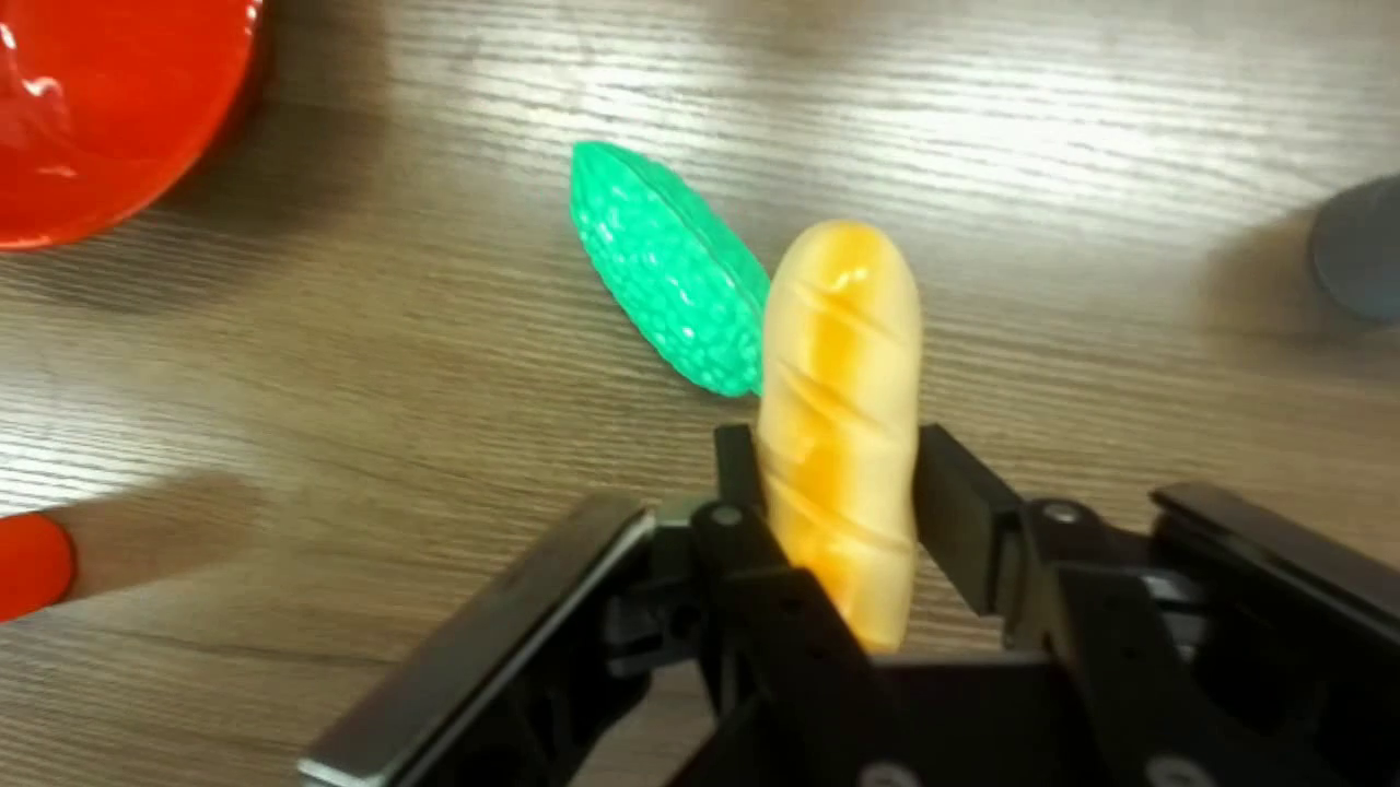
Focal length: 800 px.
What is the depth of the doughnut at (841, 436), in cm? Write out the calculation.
Real size ≈ 3.1 cm
Edges: (756, 433), (917, 437)
Apparent size = √((917 − 756)² + (437 − 433)²) = 161 px
Distance = focal length × real size / apparent size = 800 × 3.1 / 161 = 15.4 cm
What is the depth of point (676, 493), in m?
0.281
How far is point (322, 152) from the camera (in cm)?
28.4
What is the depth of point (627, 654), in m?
0.116
